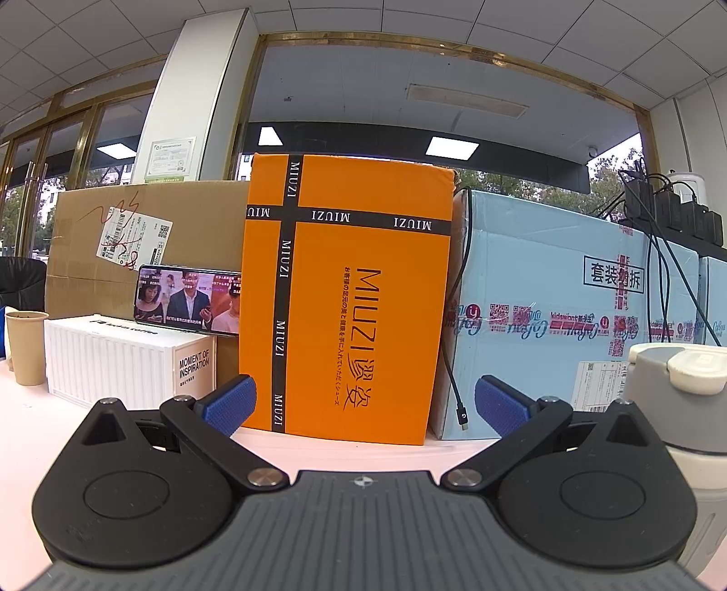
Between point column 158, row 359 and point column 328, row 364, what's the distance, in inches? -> Straight line: 6.7 in.
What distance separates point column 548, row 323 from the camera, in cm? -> About 36.1 cm.
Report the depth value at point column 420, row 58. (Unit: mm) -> 2208 mm or so.
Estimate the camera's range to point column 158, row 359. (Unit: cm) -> Depth: 28.3 cm.
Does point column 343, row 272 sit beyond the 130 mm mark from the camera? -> Yes
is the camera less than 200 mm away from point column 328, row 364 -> No
